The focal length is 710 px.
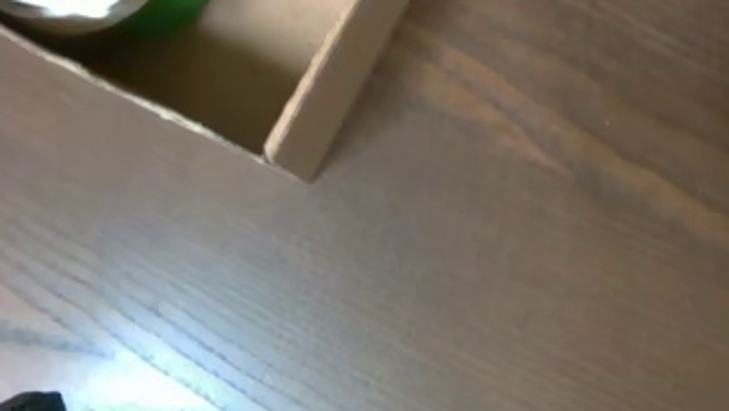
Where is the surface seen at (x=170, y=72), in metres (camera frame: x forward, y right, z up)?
(0.359, -0.097, 0.067)

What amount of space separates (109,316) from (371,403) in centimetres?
13.5

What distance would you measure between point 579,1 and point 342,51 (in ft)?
0.490

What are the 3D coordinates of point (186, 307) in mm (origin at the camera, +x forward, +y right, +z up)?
(353, -87, -50)

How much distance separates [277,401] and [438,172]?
5.35 inches

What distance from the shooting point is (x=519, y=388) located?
34.0cm

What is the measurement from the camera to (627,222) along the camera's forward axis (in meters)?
0.341

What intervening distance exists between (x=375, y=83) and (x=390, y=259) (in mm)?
88

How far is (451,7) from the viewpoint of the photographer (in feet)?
1.161

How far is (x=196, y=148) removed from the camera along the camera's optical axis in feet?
1.174

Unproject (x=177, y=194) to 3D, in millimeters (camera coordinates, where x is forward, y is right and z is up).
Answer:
(357, -92, 6)

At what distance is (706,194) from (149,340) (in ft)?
0.930

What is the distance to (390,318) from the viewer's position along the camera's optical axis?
34.6cm

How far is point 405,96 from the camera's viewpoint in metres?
0.353

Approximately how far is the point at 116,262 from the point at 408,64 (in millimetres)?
175

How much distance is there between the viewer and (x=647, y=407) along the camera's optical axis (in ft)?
1.100

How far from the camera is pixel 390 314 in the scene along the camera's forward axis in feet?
1.136

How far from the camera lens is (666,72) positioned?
1.130 feet
